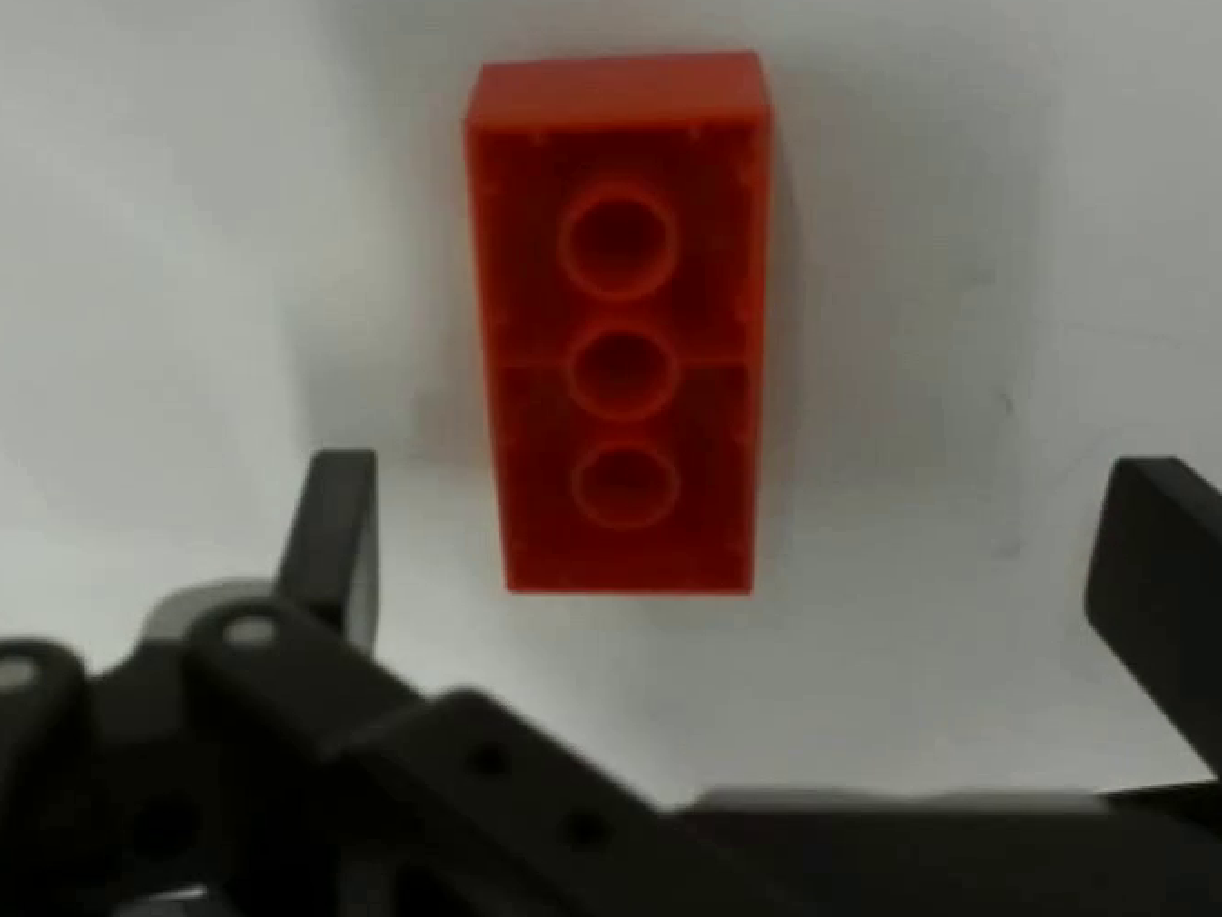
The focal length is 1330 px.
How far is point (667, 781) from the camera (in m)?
0.219
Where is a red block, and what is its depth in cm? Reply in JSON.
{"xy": [616, 144], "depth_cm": 14.9}
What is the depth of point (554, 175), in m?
0.151
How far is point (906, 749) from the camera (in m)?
0.210
